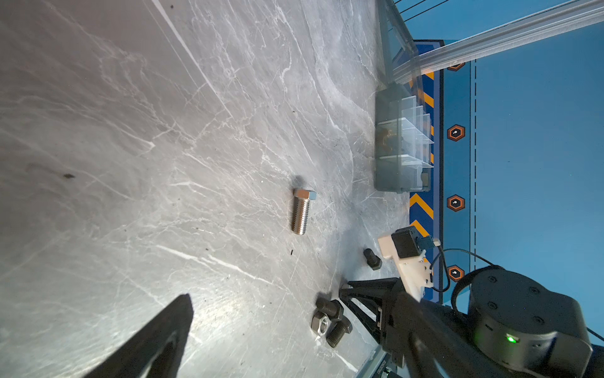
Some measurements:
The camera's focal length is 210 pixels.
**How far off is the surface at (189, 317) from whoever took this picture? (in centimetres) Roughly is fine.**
Depth: 9 cm.

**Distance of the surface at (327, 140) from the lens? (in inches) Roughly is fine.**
The camera is 12 in from the surface at (327, 140).

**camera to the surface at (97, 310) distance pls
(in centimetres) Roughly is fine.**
The surface at (97, 310) sits about 13 cm away.

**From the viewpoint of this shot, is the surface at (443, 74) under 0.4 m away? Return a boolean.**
False

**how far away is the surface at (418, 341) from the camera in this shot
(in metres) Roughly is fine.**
0.09 m or so.

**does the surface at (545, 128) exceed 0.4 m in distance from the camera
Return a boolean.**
True

